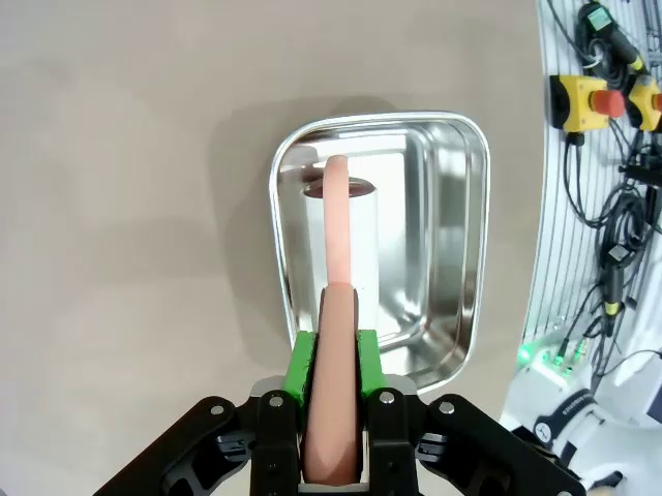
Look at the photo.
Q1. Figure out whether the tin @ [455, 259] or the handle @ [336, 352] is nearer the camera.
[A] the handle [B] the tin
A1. [A]

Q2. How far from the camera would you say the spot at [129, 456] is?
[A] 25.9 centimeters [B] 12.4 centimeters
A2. [A]

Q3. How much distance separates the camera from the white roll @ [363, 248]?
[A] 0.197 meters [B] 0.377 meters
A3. [A]

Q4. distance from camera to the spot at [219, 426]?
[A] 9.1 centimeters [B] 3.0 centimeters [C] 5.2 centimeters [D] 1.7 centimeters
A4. [A]

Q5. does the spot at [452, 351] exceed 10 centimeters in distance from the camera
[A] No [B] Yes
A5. [B]

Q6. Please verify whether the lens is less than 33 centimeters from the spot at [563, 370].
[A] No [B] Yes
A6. [A]

